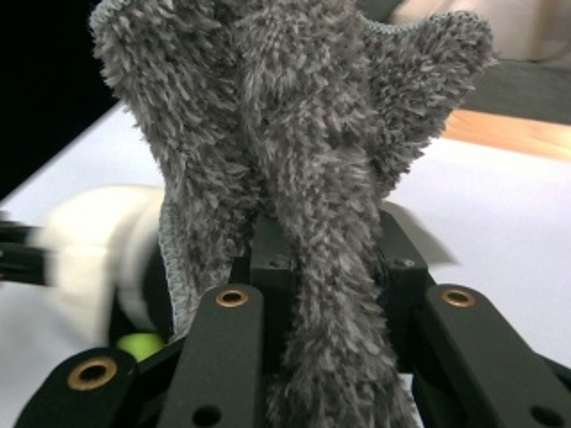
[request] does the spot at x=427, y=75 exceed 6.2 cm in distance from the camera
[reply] yes
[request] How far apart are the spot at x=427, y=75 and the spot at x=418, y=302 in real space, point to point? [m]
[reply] 0.054 m
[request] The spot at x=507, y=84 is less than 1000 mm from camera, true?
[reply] no
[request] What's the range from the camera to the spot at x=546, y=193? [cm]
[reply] 29.2 cm
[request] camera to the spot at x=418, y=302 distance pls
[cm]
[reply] 7.6 cm
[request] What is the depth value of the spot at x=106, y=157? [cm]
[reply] 50.1 cm
